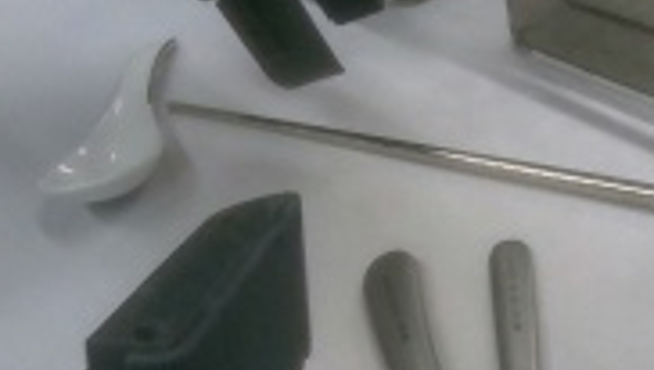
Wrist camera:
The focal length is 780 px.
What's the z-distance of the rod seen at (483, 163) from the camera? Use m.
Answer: Around 0.277 m.
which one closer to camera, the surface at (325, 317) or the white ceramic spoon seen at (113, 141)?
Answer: The surface at (325, 317) is closer to the camera.
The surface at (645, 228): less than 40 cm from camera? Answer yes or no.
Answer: yes
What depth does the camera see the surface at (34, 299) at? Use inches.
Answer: Its depth is about 11.3 in.
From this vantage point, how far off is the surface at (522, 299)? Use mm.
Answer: It's about 226 mm away.
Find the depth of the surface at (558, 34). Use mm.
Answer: About 301 mm from the camera.
